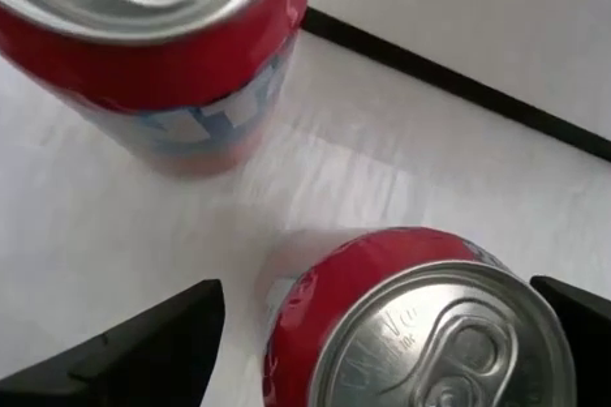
Question: Poking the red canned beverage @ (164, 67) so it moves away from the image's vertical centre line: right or left side?
(a) right
(b) left
Answer: (a) right

Question: If this photo were cut into a left photo and a right photo, which one, left or right, would the red canned beverage @ (164, 67) mostly be missing from?
(a) left
(b) right
Answer: (b) right

